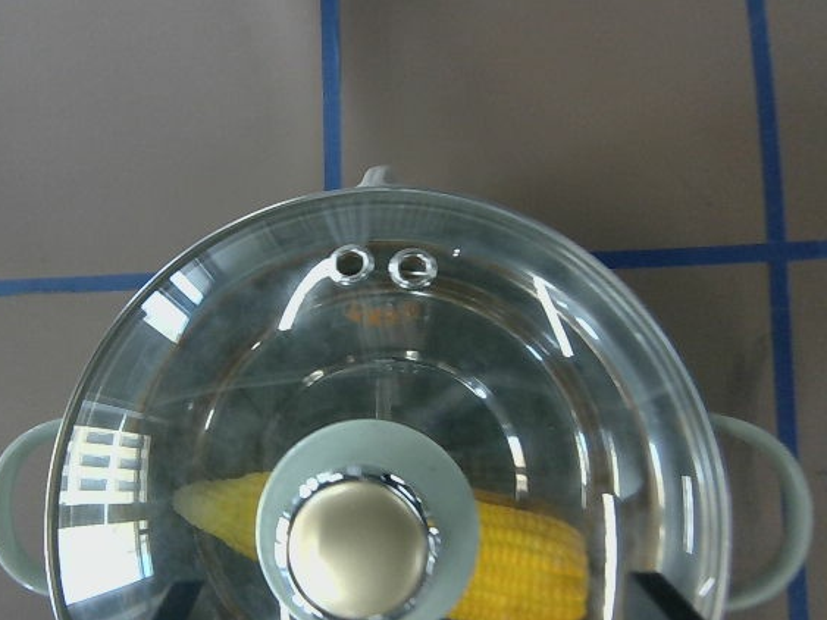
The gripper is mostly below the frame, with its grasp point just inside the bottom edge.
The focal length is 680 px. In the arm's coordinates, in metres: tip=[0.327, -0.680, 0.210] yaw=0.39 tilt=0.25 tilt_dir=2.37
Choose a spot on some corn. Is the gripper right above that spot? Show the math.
Corn: at (528, 585)
Where the gripper would land: (413, 581)
Error right in the image ~ 0.038 m
Error up in the image ~ -0.019 m
Image right, in the arm's axes = (cos(yaw), sin(yaw)) = (cos(0.39), sin(0.39)) = (0.925, 0.380)
Image up, in the arm's axes = (-sin(yaw), cos(yaw)) = (-0.380, 0.925)
Move = error right * image right + error up * image up = 0.038 * (0.925, 0.380) + (-0.019) * (-0.380, 0.925) = (0.042, -0.003) m
Goal = tip + move = (0.327, -0.680) + (0.042, -0.003) = (0.369, -0.683) m
Distance to move = sqrt(0.042**2 + (-0.003)**2) = 0.042 m
Lined up (within 0.02 m)? 0.042 >= 0.02, so no
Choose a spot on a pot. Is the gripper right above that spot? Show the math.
Pot: at (351, 492)
Where the gripper would land: (413, 581)
Error right in the image ~ -0.016 m
Error up in the image ~ 0.022 m
Image right, in the arm's axes = (cos(yaw), sin(yaw)) = (cos(0.39), sin(0.39)) = (0.925, 0.380)
Image up, in the arm's axes = (-sin(yaw), cos(yaw)) = (-0.380, 0.925)
Move = error right * image right + error up * image up = -0.016 * (0.925, 0.380) + 0.022 * (-0.380, 0.925) = (-0.023, 0.014) m
Goal = tip + move = (0.327, -0.680) + (-0.023, 0.014) = (0.304, -0.666) m
Distance to move = sqrt((-0.023)**2 + 0.014**2) = 0.027 m
Lined up (within 0.02 m)? 0.027 >= 0.02, so no
